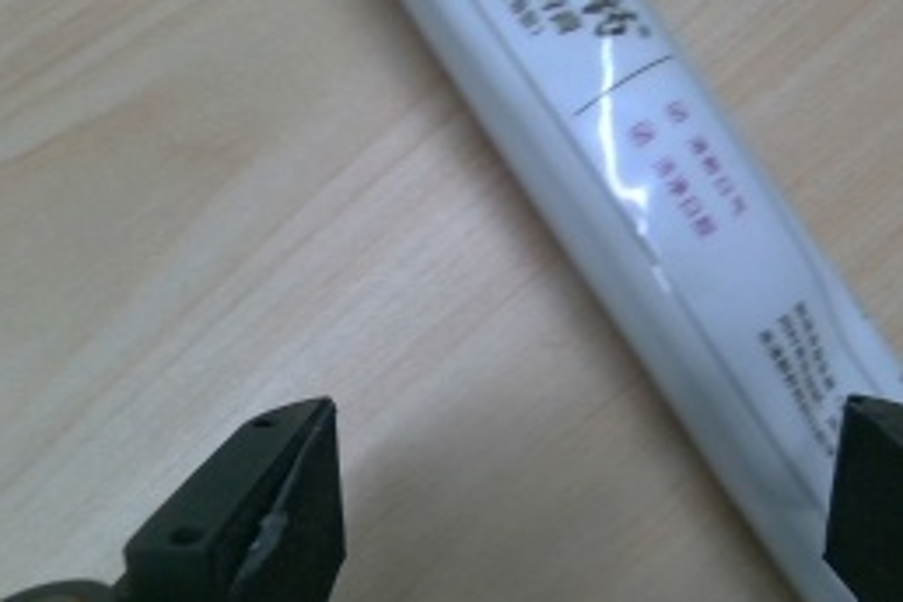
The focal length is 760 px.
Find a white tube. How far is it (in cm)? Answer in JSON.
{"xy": [708, 271], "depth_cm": 11.4}
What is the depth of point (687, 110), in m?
0.116
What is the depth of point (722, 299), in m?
0.114
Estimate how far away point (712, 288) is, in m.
0.114
